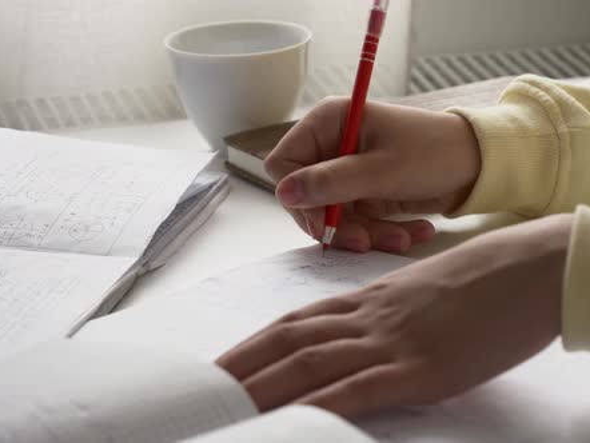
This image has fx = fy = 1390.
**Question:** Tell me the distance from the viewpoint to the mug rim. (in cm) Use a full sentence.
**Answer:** The range from the camera to the mug rim is 94.4 centimeters.

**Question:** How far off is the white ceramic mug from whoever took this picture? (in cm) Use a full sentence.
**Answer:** Measured from the camera, the white ceramic mug is 87.4 centimeters away.

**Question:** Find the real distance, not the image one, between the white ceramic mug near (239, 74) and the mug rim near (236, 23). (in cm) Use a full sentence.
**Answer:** The actual distance between the white ceramic mug near (239, 74) and the mug rim near (236, 23) is close to 8.2 centimeters.

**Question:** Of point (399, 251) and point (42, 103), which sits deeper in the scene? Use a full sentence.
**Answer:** Of point (399, 251) and point (42, 103), the one with the larger depth is point (42, 103).

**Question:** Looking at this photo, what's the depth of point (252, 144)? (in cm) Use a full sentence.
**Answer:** Point (252, 144) lies at roughly 85.9 centimeters from the camera.

